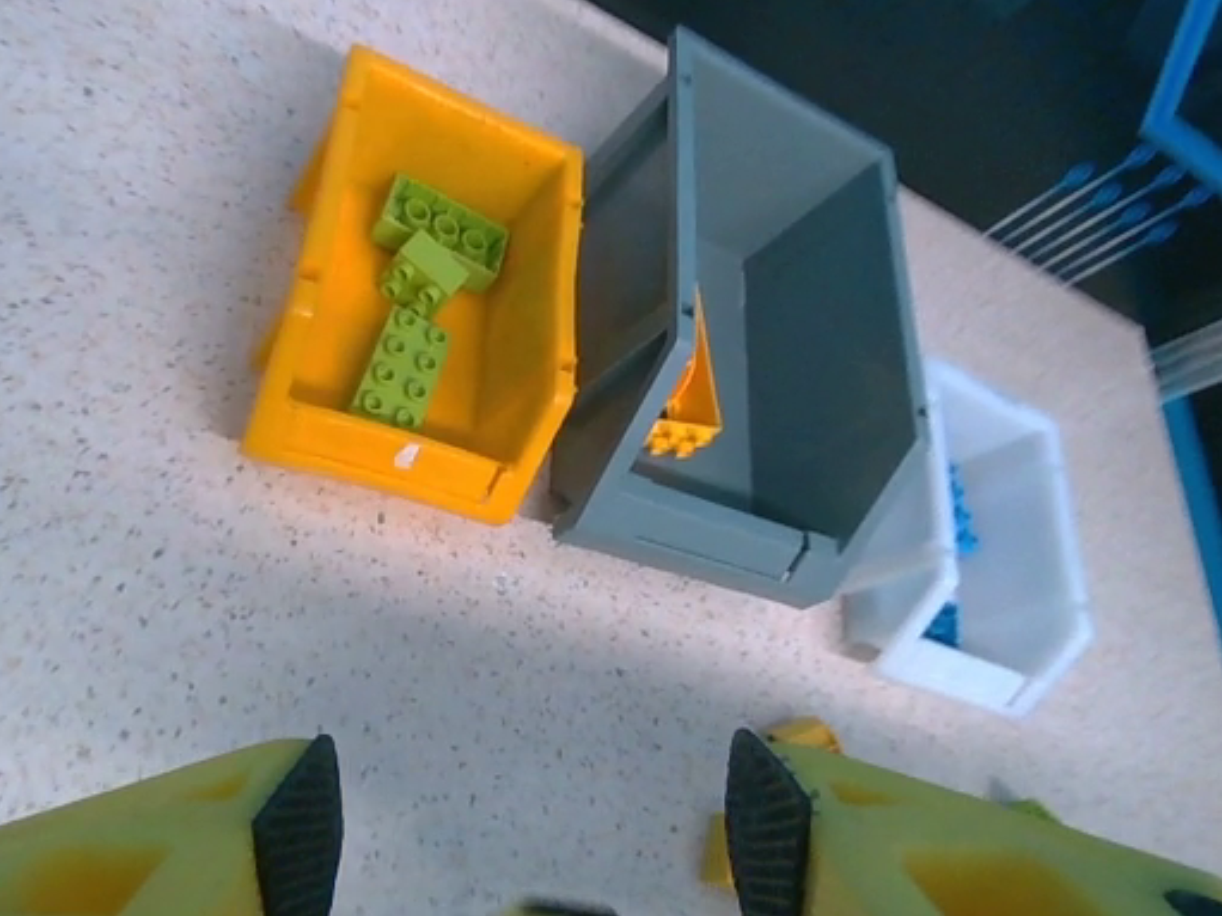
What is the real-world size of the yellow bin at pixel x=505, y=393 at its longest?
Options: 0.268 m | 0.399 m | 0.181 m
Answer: 0.181 m
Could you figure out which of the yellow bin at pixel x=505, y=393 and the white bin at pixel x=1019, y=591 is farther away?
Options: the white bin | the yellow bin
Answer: the white bin
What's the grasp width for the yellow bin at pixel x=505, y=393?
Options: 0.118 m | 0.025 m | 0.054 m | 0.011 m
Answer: 0.118 m
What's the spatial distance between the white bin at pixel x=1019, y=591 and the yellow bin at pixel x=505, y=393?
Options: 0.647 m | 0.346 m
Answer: 0.346 m
